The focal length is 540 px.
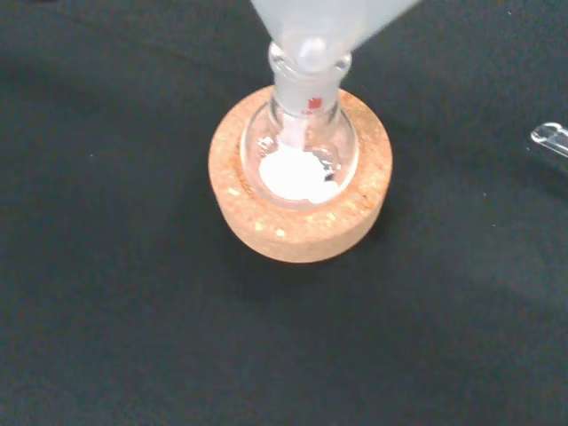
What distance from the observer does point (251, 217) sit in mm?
220

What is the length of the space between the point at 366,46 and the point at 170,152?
0.12 meters

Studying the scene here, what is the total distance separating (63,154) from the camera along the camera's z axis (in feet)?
0.87

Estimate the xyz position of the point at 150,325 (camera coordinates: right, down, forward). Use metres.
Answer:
(-0.058, 0.048, 0.232)

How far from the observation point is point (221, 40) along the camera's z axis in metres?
0.29

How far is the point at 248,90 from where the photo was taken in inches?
10.90

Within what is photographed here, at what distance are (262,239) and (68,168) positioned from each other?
10.7 cm

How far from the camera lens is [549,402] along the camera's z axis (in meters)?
0.22

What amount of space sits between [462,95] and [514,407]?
0.15 metres

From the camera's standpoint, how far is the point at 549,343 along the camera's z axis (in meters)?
0.23

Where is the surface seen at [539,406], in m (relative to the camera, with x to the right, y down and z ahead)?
(0.100, 0.076, 0.217)

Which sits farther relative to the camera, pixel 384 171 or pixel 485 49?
pixel 485 49

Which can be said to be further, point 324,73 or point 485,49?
point 485,49

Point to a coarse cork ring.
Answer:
(299,228)

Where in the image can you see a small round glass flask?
(299, 150)

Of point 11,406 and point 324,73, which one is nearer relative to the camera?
point 324,73

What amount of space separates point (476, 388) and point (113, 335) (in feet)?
0.49

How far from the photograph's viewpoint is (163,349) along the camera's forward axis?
0.23 meters

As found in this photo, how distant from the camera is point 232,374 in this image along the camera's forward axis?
0.734 ft
